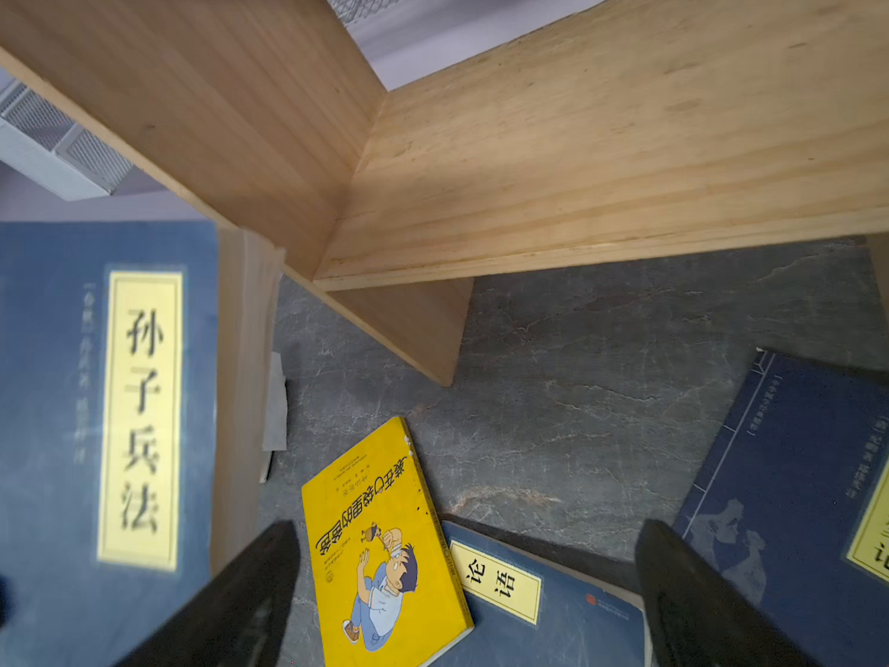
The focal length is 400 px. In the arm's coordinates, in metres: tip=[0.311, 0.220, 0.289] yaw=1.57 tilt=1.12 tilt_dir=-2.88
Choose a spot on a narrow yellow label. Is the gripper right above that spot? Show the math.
Narrow yellow label: pixel (138, 517)
Going straight down, the gripper lands at: (547, 561)
Gap right in the image ≈ -0.112 m
Gap up in the image ≈ 0.012 m
Image right, in the arm's axes = (cos(yaw), sin(yaw)) = (cos(1.57), sin(1.57)) = (0.001, 1.000)
Image up, in the arm's axes = (-sin(yaw), cos(yaw)) = (-1.000, 0.001)
Move = gap right · image right + gap up · image up = -0.112 · (0.001, 1.000) + 0.012 · (-1.000, 0.001) = (-0.012, -0.112) m
Target = tip + move = (0.311, 0.220) + (-0.012, -0.112) = (0.299, 0.108) m
Distance to move = √((-0.012)² + (-0.112)²) = 0.113 m
Lined up (within 0.02 m)? 0.113 ≥ 0.02, so no
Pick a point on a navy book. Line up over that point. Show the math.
Navy book: pixel (836, 504)
Going straight down, the gripper lands at: (547, 561)
Gap right in the image ≈ 0.133 m
Gap up in the image ≈ 0.035 m
Image right, in the arm's axes = (cos(yaw), sin(yaw)) = (cos(1.57), sin(1.57)) = (0.001, 1.000)
Image up, in the arm's axes = (-sin(yaw), cos(yaw)) = (-1.000, 0.001)
Move = gap right · image right + gap up · image up = 0.133 · (0.001, 1.000) + 0.035 · (-1.000, 0.001) = (-0.035, 0.133) m
Target = tip + move = (0.311, 0.220) + (-0.035, 0.133) = (0.276, 0.353) m
Distance to move = √((-0.035)² + 0.133²) = 0.138 m
Already lined up (within 0.02 m)? 0.138 ≥ 0.02, so no
